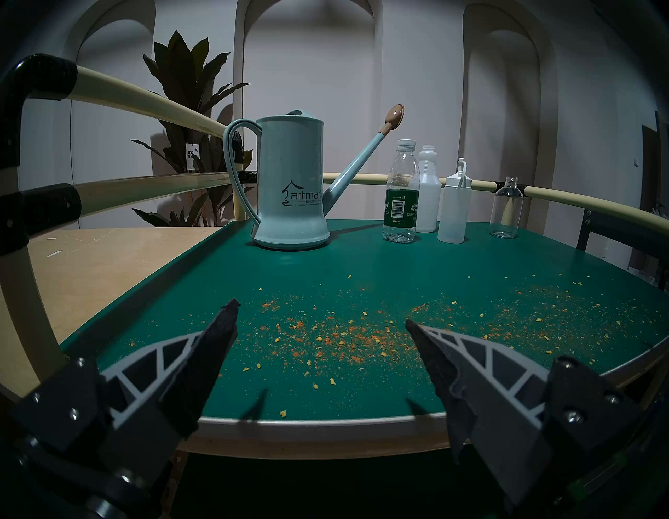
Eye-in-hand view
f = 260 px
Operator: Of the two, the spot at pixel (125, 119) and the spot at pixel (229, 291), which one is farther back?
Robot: spot at pixel (125, 119)
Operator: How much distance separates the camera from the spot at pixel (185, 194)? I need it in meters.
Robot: 1.40
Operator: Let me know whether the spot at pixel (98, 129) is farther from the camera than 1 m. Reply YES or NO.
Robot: YES
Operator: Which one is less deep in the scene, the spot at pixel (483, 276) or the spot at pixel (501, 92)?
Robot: spot at pixel (483, 276)
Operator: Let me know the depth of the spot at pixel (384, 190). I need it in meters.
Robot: 1.56
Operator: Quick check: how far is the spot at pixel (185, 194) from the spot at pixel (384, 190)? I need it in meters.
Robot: 1.19
